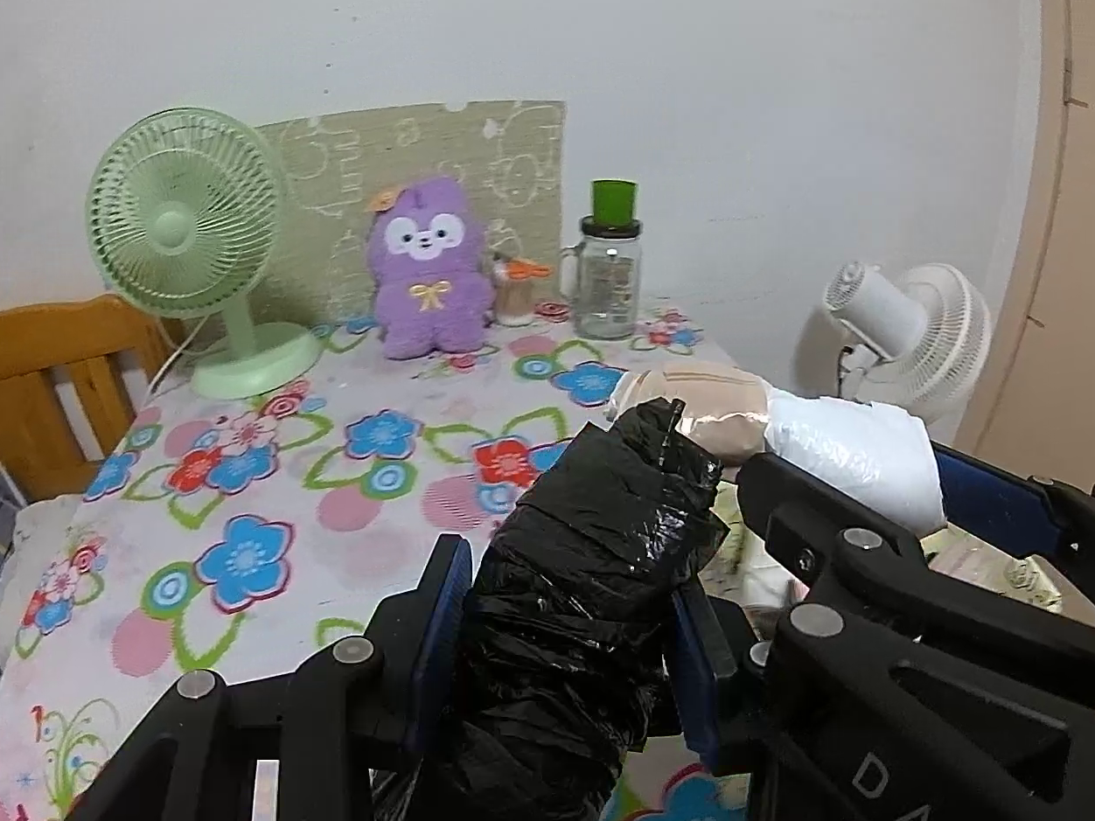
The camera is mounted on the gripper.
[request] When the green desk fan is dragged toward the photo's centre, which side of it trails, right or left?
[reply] left
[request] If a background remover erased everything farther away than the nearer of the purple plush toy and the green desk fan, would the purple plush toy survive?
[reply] no
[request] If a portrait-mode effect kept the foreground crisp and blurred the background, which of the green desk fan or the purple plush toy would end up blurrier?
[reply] the purple plush toy
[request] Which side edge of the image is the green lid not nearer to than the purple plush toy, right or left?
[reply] left
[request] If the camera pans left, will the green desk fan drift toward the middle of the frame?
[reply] yes
